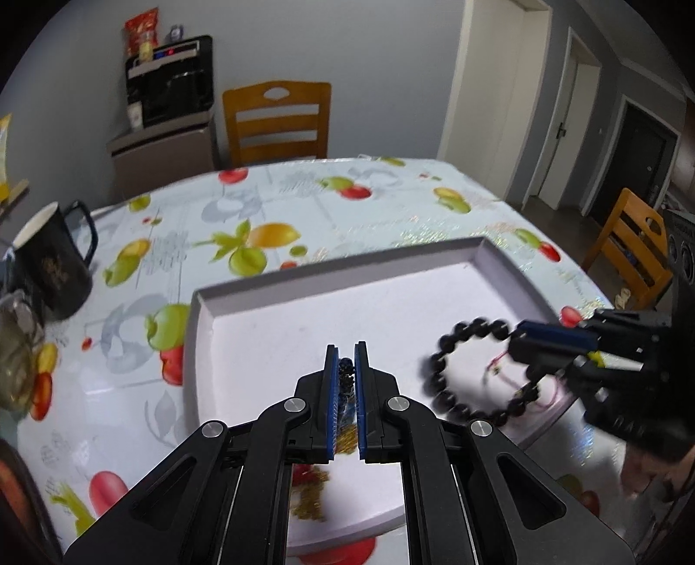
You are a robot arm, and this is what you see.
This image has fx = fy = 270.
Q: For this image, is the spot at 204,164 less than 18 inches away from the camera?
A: nope
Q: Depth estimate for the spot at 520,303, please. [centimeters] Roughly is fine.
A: ~23 centimeters
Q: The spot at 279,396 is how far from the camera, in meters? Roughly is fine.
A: ~0.17 meters
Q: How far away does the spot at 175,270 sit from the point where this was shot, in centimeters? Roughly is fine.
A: ~25 centimeters
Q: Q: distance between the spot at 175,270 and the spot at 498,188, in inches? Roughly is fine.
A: ~96 inches
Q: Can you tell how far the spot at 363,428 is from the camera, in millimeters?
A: ~72 millimeters
